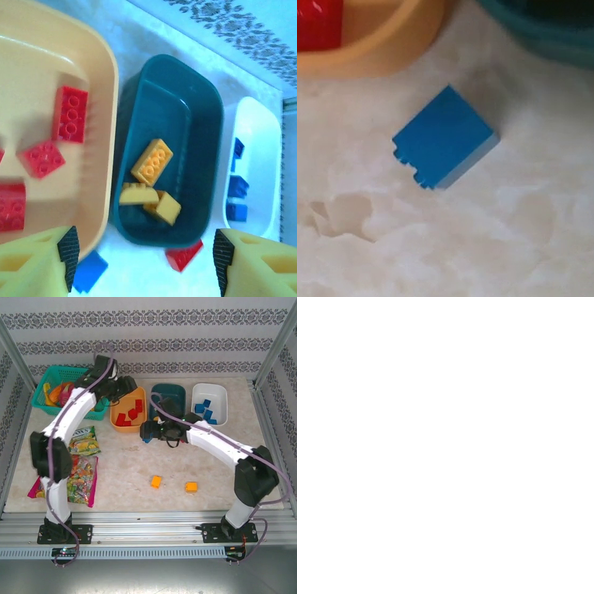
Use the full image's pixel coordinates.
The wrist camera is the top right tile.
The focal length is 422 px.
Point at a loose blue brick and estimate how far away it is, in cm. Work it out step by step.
Location: (443, 137)
Opposite edges: (414, 169), (476, 111)
Size in pixels = √((476 - 414)² + (169 - 111)²) = 85 px
Physical size ≈ 3.9 cm
Distance from the camera = focal length · physical size / size in pixels = 422 · 3.9 / 85 = 19.4 cm
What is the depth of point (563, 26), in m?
0.21
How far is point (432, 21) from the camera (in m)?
0.21
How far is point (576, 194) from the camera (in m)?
0.20
